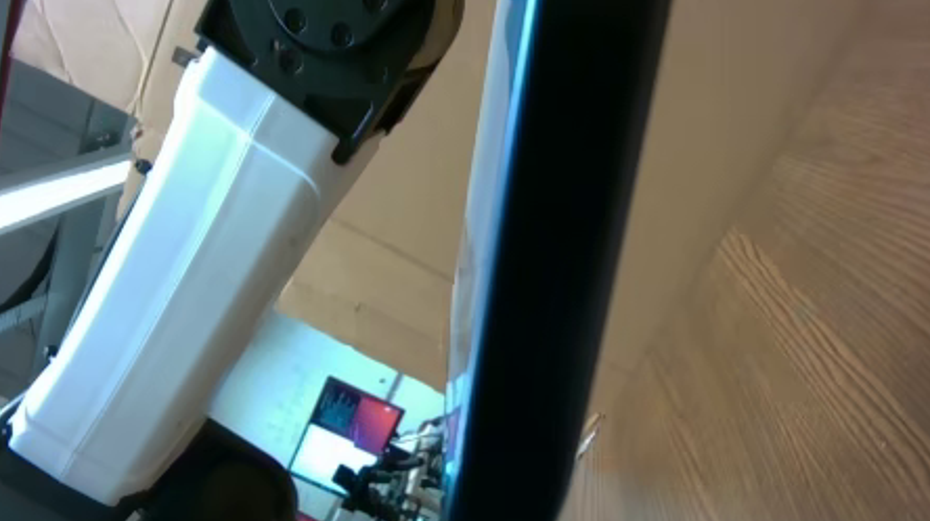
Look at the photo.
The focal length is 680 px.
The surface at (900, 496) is 0.0cm above the table.
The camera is 27.3cm above the table.
